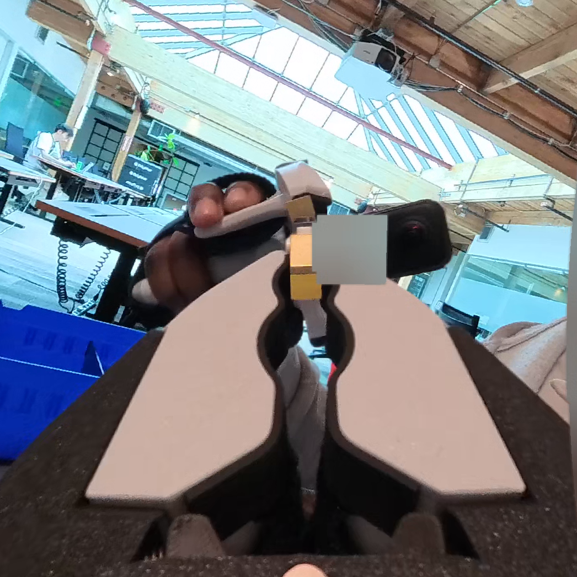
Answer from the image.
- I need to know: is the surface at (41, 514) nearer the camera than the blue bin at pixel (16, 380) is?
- Yes.
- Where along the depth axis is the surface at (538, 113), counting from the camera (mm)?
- ~4567 millimetres.
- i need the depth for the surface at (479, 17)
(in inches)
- ~148.7 inches.
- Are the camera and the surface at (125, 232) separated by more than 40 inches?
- Yes.
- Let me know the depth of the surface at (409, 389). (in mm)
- ~80 millimetres.
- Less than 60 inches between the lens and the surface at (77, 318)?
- Yes.
